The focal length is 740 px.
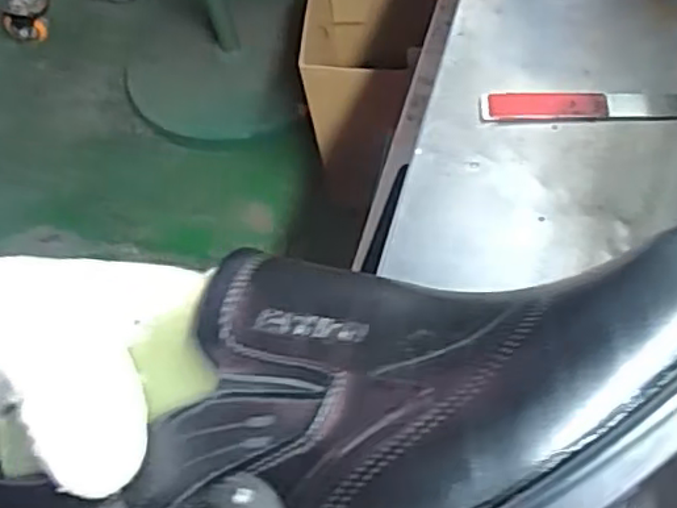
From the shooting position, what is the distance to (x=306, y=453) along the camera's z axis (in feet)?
0.652

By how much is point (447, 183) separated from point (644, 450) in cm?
33.8

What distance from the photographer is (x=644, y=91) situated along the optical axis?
0.497 meters

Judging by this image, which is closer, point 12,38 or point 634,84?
point 634,84

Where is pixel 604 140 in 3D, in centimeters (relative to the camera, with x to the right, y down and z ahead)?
(18.2, -7.8, 48.1)

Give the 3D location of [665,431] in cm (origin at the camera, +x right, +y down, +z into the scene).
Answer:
(7.6, 4.1, 15.9)

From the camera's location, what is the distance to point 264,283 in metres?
0.240

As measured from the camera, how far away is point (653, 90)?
49.7 cm

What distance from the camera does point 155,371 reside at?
247mm

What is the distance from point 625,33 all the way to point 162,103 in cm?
116.5

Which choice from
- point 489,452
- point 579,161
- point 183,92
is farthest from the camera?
point 183,92

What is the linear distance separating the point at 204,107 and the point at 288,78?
0.606 feet

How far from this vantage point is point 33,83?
5.338 ft

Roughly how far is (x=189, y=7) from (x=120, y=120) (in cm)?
27.9

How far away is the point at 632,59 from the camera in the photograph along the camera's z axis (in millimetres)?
517

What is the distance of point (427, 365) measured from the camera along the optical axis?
19.7 centimetres

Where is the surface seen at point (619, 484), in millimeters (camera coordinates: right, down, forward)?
(64, 53, 159)

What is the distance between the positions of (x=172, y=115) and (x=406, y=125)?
975 mm

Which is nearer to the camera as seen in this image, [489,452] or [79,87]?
[489,452]

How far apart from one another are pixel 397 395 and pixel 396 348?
0.017 metres

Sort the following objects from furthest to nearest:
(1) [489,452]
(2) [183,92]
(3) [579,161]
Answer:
(2) [183,92] → (3) [579,161] → (1) [489,452]

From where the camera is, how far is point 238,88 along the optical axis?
149.3cm

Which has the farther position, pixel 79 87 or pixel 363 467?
pixel 79 87
